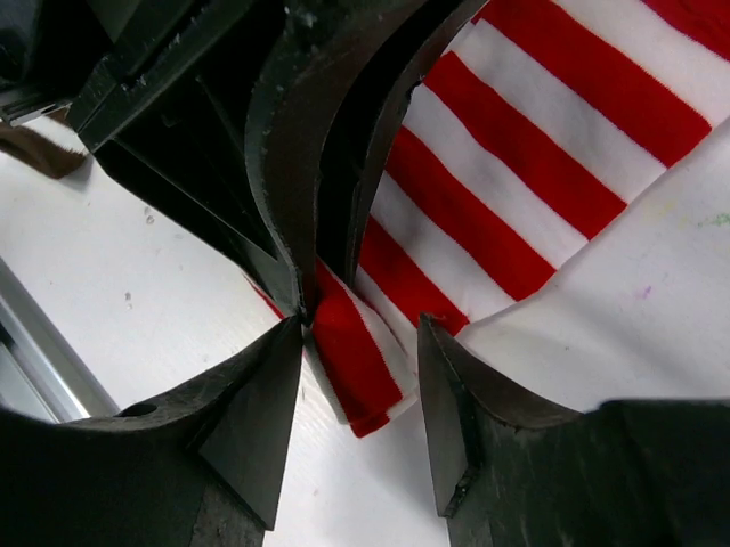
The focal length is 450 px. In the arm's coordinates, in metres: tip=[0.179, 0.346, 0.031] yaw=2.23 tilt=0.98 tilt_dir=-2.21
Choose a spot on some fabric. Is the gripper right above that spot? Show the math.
Fabric: pixel (556, 107)
Where the gripper would land: (358, 326)
Error right in the picture: about 0.063 m
Error up in the picture: about 0.074 m
Picture right, in the arm's axes = (cos(yaw), sin(yaw)) = (cos(2.23), sin(2.23)) = (-0.612, 0.790)
Picture up, in the arm's axes = (-sin(yaw), cos(yaw)) = (-0.790, -0.612)
Move = error right * picture right + error up * picture up = 0.063 * (-0.612, 0.790) + 0.074 * (-0.790, -0.612) = (-0.097, 0.004) m
Goal = tip + move = (0.179, 0.346) + (-0.097, 0.004) = (0.082, 0.350) m
Length of the move = sqrt((-0.097)^2 + 0.004^2) = 0.097 m
Lined up (within 0.02 m)? 0.097 >= 0.02, so no
